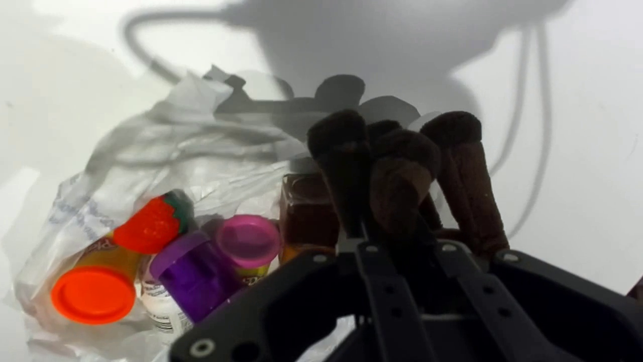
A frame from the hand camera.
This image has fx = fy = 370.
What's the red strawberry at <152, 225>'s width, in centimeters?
3.1cm.
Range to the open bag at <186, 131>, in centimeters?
23.4cm.
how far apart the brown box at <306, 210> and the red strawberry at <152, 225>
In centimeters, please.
10.9cm.
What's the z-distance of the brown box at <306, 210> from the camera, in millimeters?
268mm.
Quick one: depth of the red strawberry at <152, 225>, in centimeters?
26.0cm.
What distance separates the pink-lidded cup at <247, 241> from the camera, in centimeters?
28.6cm.
